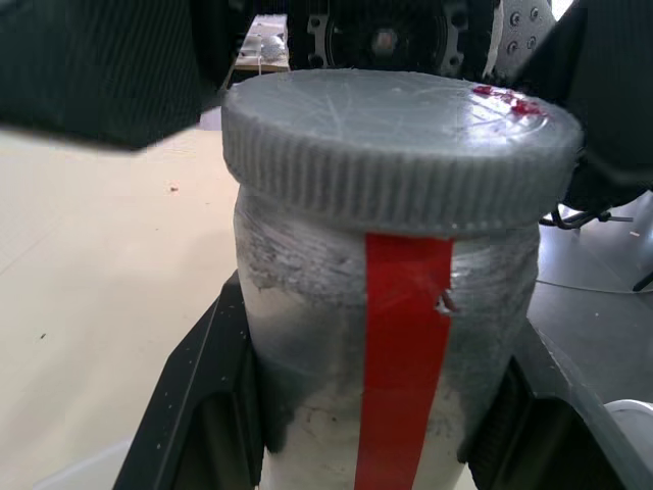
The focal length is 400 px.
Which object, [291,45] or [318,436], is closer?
[318,436]

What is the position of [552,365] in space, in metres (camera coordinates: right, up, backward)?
(0.035, -0.018, -0.061)

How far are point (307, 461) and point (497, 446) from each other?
3.1 cm

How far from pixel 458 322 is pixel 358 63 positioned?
0.305 ft

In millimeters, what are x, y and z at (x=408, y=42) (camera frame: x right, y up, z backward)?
(24, 59, -115)

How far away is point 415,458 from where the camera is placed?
0.06m

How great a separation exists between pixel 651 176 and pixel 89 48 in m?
0.10

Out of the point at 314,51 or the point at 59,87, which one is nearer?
the point at 59,87

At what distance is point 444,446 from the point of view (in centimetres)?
6.4

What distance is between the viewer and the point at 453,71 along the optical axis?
120mm

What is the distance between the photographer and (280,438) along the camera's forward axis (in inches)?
2.67

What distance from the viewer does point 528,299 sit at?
0.06 metres

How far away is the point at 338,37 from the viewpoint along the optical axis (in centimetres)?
11.5

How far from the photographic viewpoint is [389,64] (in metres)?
0.12

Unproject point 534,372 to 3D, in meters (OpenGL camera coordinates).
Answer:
(0.031, -0.019, -0.060)

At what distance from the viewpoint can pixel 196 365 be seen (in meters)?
0.06

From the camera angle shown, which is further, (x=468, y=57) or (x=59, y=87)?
(x=468, y=57)

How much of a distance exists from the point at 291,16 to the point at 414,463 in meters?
0.11

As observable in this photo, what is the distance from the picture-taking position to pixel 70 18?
0.197 feet

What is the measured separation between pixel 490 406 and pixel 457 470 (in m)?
0.01
